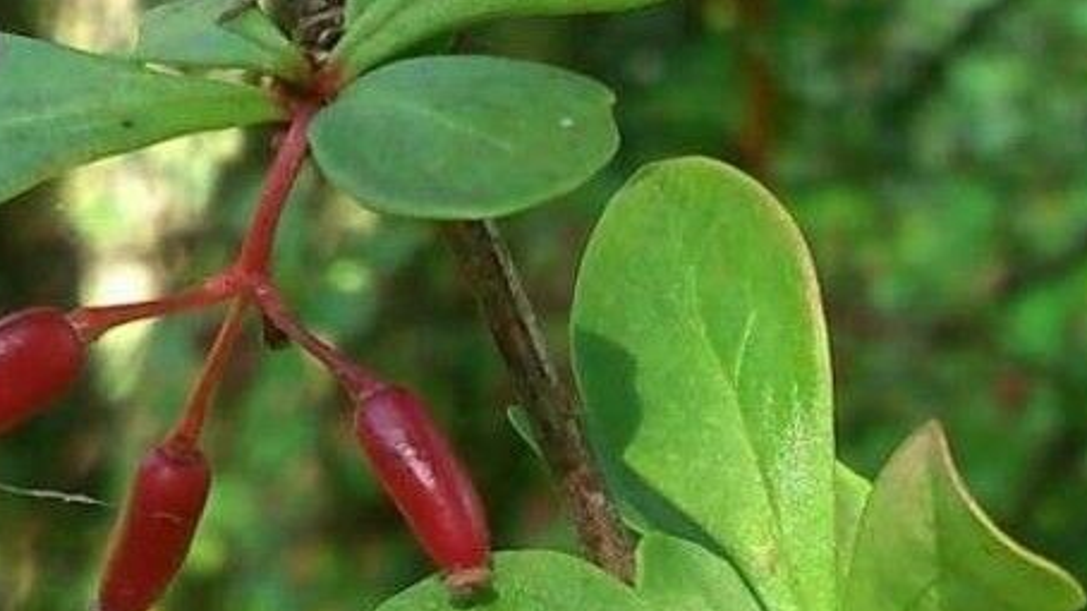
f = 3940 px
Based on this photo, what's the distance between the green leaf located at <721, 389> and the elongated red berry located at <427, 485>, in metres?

roughly 0.021 metres

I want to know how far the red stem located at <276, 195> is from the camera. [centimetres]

roughly 18.8 centimetres

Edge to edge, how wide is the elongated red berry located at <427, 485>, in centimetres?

roughly 0.4 centimetres

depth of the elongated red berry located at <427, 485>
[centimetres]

roughly 19.4 centimetres

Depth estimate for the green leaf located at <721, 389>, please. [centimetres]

roughly 20.8 centimetres

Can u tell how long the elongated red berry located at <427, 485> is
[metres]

roughly 0.011 metres

